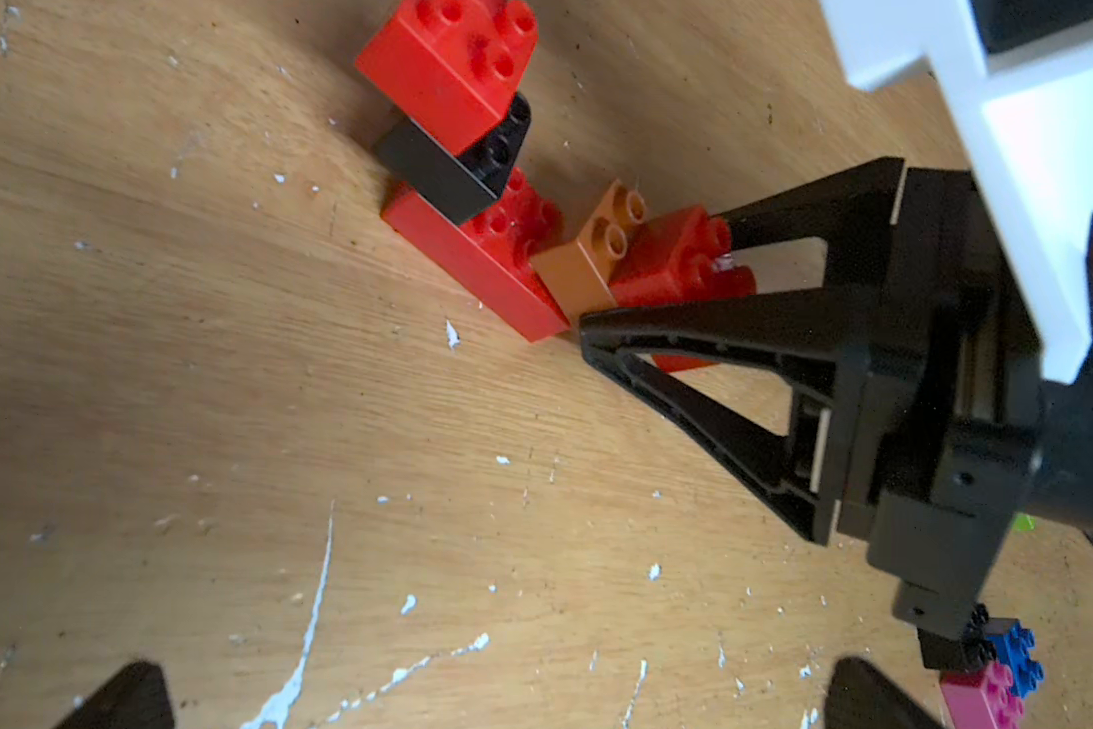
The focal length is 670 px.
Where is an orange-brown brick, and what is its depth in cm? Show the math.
Pixel: (575, 267)
Opposite edges: (554, 299), (645, 216)
Size in the image = √((645 - 554)² + (299 - 216)²) = 123 px
Actual size ≈ 3.5 cm
Depth = focal length · actual size / size in the image = 670 · 3.5 / 123 = 19.1 cm
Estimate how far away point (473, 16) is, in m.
0.160
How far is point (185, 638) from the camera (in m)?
0.140
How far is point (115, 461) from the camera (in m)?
0.140
